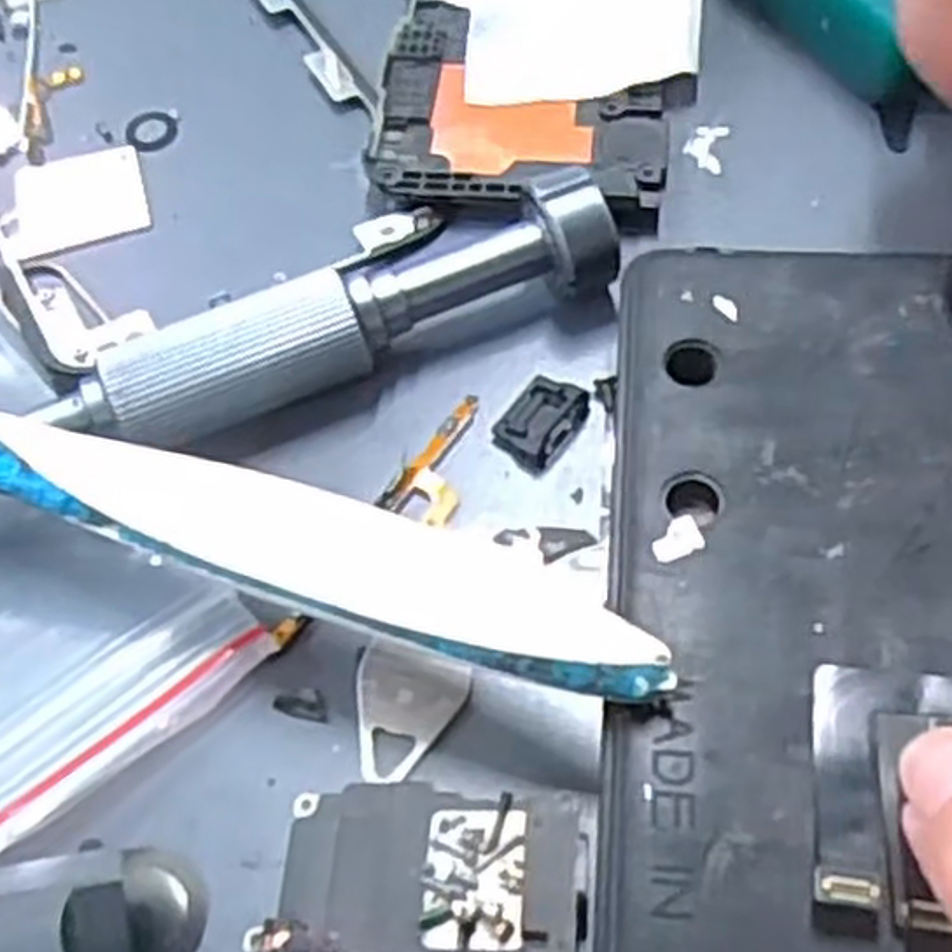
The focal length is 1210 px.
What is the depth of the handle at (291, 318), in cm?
16.8
